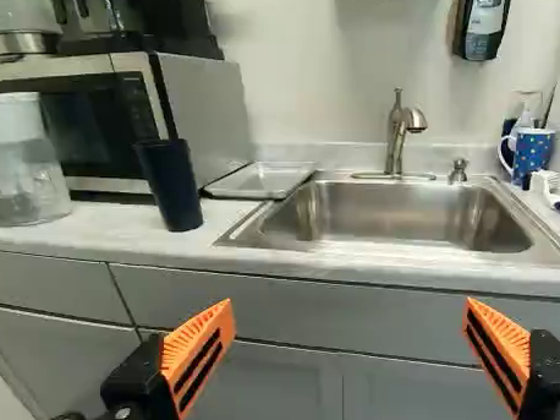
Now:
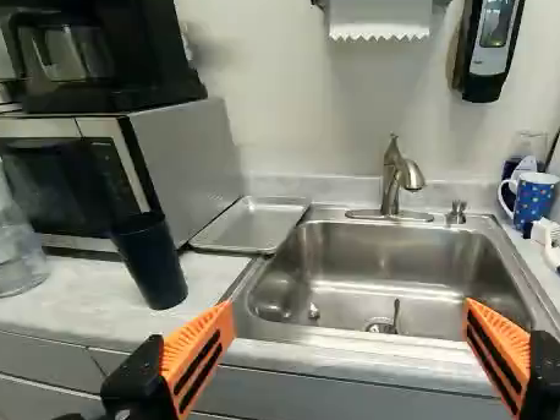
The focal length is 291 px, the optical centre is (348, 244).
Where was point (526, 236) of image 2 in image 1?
[525, 188]
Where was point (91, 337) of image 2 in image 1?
[113, 251]
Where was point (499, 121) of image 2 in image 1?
[497, 84]
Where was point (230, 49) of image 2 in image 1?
[247, 20]
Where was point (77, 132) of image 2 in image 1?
[110, 68]
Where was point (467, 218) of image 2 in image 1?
[469, 177]
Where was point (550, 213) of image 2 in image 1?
[548, 164]
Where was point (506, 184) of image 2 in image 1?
[506, 140]
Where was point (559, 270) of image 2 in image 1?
[557, 206]
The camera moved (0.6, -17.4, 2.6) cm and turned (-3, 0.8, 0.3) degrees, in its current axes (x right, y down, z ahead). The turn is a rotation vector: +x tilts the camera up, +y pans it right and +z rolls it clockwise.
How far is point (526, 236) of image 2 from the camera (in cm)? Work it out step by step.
Match in image 1: (525, 188)
Lens distortion: small
Corrected for the turn = (525, 188) rotated by (3, -0.8, -0.3) degrees = (521, 172)
Parallax in y = 172 - 236 = -64 px
Pixels from centre = 172 - 244 = -72 px
Depth = (focal length · move down - pixels from centre · move ahead) / parallax = (291 · (-17.4) - (-72) · 2.6) / (-64) = (-5063.4 - (-187.2)) / (-64) = -4876.2 / (-64) = 76.2 cm
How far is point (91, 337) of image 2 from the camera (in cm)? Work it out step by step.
Match in image 1: (113, 251)
Lens distortion: small
Corrected for the turn = (113, 251) rotated by (3, -0.8, -0.3) degrees = (106, 237)
Parallax in y = 237 - 337 = -100 px
Pixels from centre = 237 - 244 = -7 px
Depth = (focal length · move down - pixels from centre · move ahead) / parallax = (291 · (-17.4) - (-7) · 2.6) / (-100) = (-5063.4 - (-18.2)) / (-100) = -5045.2 / (-100) = 50.5 cm
